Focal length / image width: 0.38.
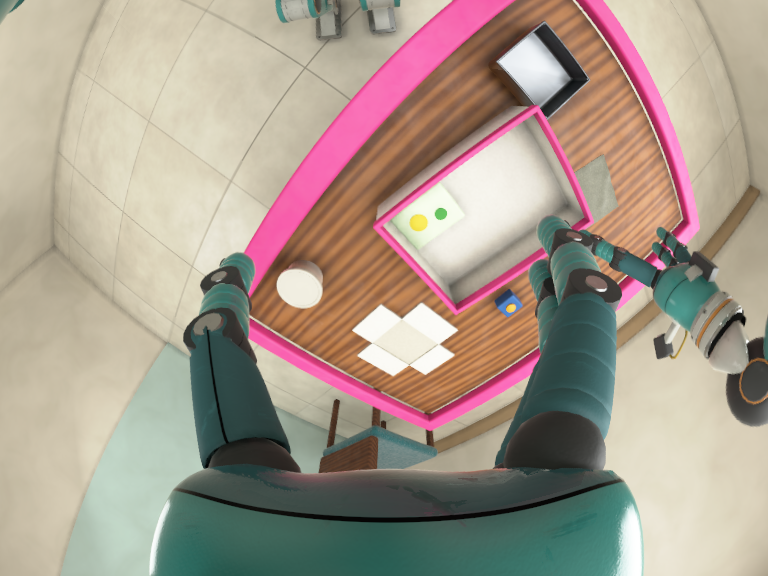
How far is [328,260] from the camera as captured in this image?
1.827 feet

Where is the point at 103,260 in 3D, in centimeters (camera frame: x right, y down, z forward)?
(-200.0, -19.6, 138.7)

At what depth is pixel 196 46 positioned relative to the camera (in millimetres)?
764

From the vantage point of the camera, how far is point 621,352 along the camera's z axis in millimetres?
1538

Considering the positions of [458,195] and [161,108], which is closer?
[458,195]

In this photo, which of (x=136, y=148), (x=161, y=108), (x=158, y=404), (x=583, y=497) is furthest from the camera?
(x=158, y=404)

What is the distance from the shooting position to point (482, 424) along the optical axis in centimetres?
217.1

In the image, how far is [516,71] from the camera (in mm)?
342

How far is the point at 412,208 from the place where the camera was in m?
0.479

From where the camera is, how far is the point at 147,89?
836mm

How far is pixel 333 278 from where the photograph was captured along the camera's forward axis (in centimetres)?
58.0

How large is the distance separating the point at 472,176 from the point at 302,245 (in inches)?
13.18

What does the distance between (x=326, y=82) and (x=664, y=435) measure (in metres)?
2.497

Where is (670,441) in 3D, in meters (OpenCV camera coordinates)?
(1.651, 0.885, 0.918)

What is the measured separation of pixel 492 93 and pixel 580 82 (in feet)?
0.516

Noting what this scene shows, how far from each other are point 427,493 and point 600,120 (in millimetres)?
615

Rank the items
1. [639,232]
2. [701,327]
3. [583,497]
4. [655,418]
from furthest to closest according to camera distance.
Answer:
[655,418], [639,232], [701,327], [583,497]

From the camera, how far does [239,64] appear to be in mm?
847

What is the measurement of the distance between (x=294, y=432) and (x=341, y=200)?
7.250 ft

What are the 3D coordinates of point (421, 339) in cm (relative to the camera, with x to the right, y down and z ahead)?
(8.7, 12.0, 66.7)

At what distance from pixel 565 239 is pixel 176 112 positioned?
5.072 ft

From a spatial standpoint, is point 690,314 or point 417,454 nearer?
point 690,314

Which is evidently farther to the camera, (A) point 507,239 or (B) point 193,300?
(B) point 193,300
